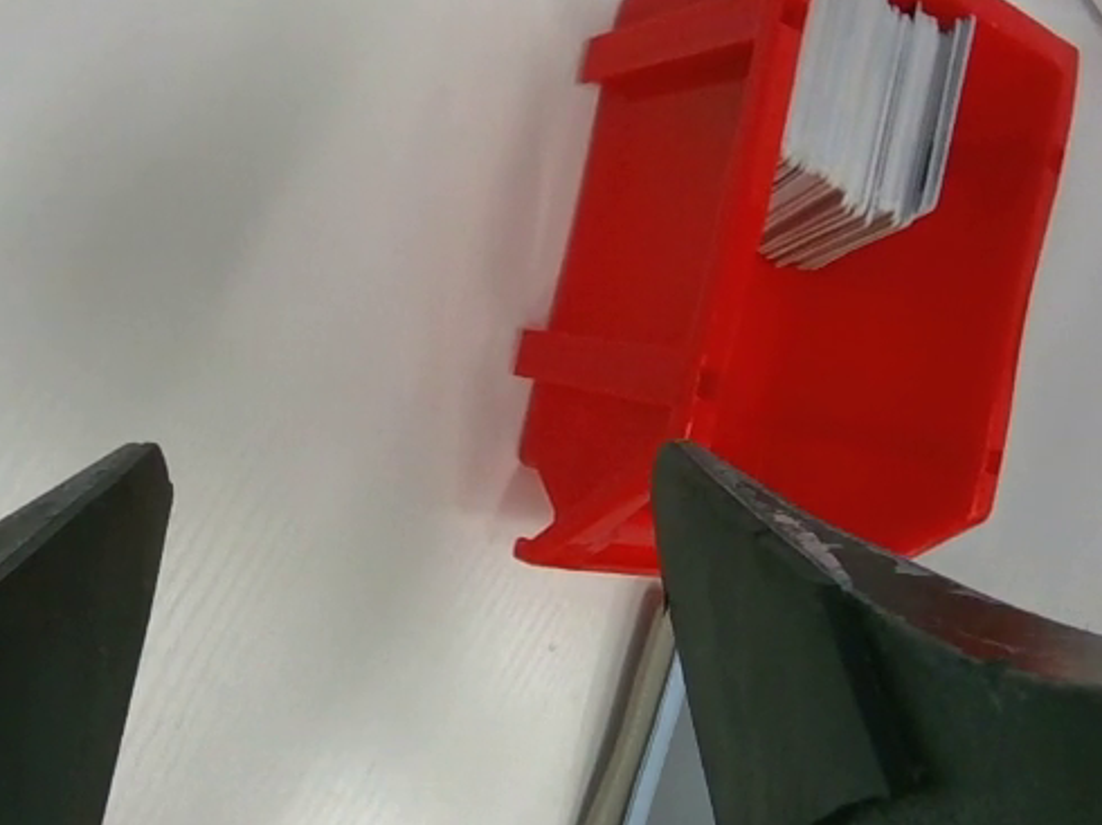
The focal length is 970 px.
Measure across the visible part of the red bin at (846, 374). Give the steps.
Real size ≈ 13.1 cm
Edge pixels: (579, 198), (1031, 291)
Size in pixels = √((1031 − 579)² + (291 − 198)²) = 461 px
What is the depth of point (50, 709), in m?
0.100
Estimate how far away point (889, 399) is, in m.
0.297
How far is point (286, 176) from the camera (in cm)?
25.3
